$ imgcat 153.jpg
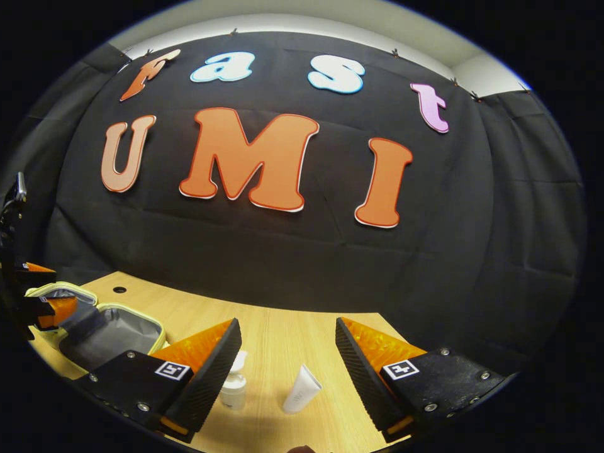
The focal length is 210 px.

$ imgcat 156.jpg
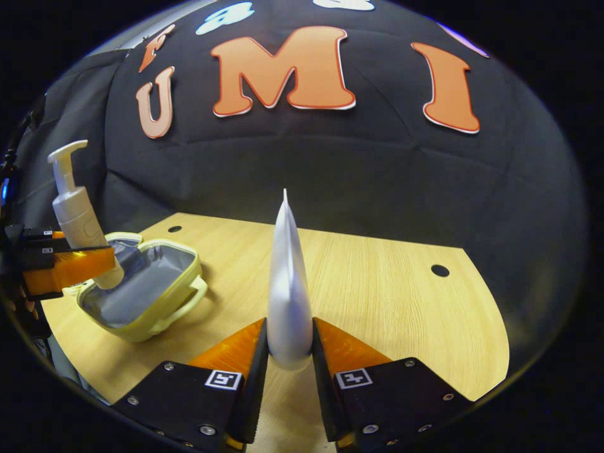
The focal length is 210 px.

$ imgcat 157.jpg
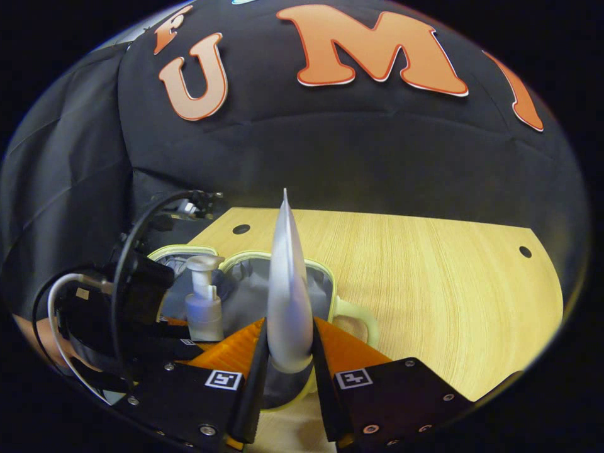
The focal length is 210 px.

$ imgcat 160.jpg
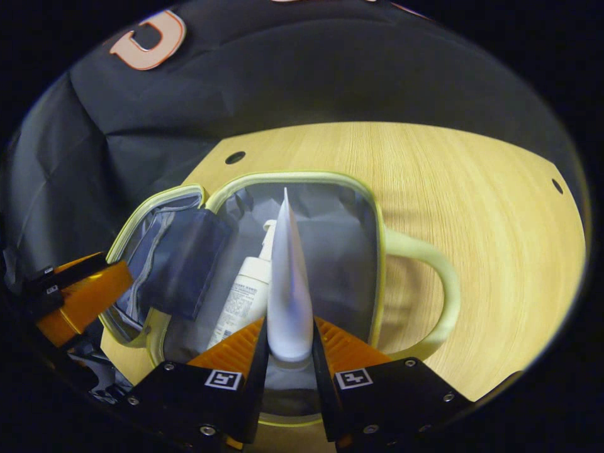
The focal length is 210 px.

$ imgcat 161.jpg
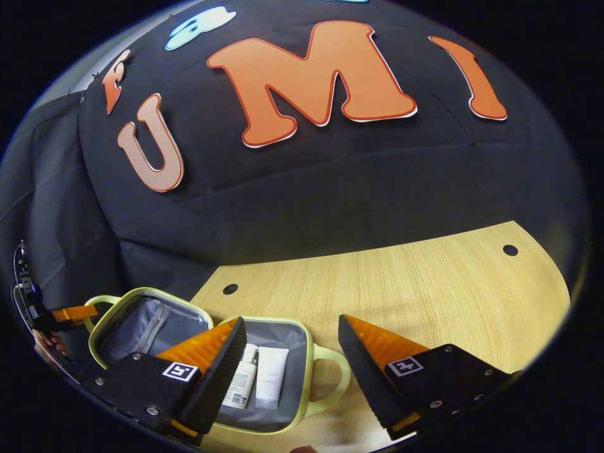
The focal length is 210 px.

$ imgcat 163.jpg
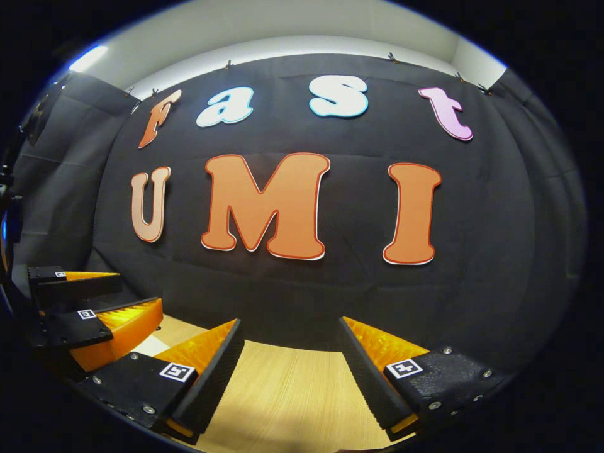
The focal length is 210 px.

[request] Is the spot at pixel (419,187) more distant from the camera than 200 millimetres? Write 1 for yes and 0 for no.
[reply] 1
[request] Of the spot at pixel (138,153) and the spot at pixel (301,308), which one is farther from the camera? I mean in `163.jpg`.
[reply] The spot at pixel (138,153), by depth.
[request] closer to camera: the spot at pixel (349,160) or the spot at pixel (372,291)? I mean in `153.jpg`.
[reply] The spot at pixel (349,160) is in front.
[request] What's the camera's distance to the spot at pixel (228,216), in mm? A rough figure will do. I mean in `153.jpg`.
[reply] The spot at pixel (228,216) sits about 516 millimetres away.
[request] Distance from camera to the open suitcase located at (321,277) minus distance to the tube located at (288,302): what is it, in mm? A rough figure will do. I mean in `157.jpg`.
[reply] The open suitcase located at (321,277) is farther by 197 millimetres.
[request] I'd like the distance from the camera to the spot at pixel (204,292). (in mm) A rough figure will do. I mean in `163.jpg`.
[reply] Around 550 millimetres.
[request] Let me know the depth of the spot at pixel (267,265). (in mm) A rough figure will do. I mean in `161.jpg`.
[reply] 621 millimetres, roughly.
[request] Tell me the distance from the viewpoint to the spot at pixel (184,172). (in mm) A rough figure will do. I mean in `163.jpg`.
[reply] The spot at pixel (184,172) sits about 556 millimetres away.
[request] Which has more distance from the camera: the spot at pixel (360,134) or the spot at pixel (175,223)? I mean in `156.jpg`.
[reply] The spot at pixel (175,223), by depth.
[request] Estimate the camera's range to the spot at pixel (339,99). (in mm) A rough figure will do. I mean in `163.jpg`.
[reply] Roughly 497 millimetres from the viewpoint.
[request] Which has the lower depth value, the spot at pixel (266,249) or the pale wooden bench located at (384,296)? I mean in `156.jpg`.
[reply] The pale wooden bench located at (384,296).
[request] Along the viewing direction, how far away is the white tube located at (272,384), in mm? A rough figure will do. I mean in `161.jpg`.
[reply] That's 240 millimetres.
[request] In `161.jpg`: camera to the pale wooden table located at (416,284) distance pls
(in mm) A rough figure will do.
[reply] The camera is 378 millimetres from the pale wooden table located at (416,284).
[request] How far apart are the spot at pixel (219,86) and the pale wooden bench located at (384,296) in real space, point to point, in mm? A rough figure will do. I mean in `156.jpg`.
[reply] Just about 675 millimetres.
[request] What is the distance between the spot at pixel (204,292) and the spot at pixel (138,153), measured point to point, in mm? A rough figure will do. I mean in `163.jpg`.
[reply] 724 millimetres
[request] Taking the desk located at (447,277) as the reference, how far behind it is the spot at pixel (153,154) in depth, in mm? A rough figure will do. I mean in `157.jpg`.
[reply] It's 250 millimetres deeper.
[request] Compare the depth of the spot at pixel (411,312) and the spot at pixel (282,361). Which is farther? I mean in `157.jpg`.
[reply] the spot at pixel (411,312)
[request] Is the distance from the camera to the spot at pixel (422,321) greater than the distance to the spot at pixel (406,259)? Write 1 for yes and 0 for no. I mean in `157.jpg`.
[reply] 0
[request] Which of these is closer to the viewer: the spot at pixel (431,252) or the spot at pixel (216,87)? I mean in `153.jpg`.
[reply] That's the spot at pixel (216,87).
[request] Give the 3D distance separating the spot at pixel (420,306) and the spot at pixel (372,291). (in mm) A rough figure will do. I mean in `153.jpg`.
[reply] Approximately 258 millimetres.
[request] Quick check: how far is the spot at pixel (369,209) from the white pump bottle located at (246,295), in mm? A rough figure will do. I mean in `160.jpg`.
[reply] They're about 147 millimetres apart.
